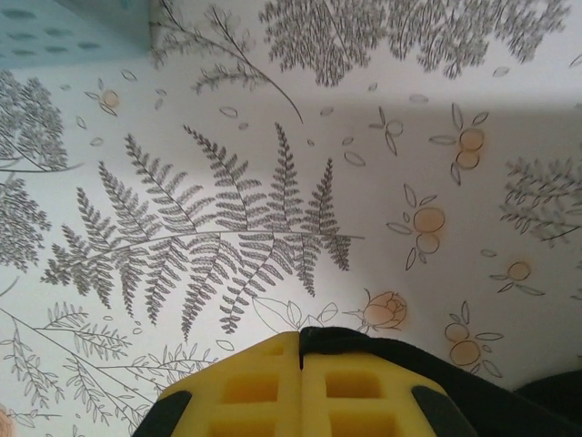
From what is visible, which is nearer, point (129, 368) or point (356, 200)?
point (356, 200)

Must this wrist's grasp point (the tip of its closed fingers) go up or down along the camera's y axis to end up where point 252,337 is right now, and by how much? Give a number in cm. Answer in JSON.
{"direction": "down", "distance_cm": 2.2}

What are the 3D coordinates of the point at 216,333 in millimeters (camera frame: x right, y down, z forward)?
(-37, 55, 171)

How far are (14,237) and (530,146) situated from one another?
24.8 cm

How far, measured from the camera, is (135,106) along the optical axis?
16.6 centimetres

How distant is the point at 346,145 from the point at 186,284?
99 millimetres

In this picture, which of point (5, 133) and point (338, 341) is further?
point (5, 133)

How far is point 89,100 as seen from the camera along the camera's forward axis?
6.65 inches

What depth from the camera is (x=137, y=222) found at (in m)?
0.171

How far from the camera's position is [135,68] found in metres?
0.164

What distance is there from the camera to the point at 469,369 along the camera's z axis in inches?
6.14

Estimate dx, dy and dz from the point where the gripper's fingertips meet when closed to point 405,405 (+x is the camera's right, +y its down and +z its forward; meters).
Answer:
(0.017, -0.003, -0.035)

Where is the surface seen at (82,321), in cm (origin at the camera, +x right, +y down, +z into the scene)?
(-11.0, 5.3, 18.2)

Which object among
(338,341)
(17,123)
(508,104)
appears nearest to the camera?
(338,341)

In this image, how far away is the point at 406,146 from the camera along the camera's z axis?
0.491ft

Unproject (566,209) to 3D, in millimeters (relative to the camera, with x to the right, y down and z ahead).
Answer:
(111, -4, 143)

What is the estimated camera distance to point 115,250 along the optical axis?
175 mm

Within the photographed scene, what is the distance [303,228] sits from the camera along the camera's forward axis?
0.524 feet

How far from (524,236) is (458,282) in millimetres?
33

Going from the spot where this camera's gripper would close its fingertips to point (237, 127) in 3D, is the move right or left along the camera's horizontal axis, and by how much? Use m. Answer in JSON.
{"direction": "left", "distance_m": 0.027}

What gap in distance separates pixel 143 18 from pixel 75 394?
0.626ft

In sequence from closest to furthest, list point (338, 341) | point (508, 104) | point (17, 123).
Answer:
point (338, 341), point (508, 104), point (17, 123)

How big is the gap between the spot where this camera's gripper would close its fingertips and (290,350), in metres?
0.015

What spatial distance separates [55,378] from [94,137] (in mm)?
130

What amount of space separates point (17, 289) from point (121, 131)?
0.103m

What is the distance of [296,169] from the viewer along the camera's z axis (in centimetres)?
15.7
